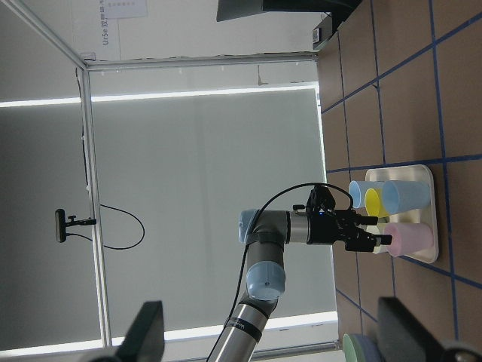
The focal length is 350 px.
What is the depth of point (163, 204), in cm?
245.5
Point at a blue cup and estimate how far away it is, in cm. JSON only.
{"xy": [402, 196], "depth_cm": 73.9}
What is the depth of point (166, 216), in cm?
245.4
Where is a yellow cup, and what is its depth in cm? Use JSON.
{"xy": [373, 204], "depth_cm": 87.4}
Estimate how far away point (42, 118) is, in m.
2.352
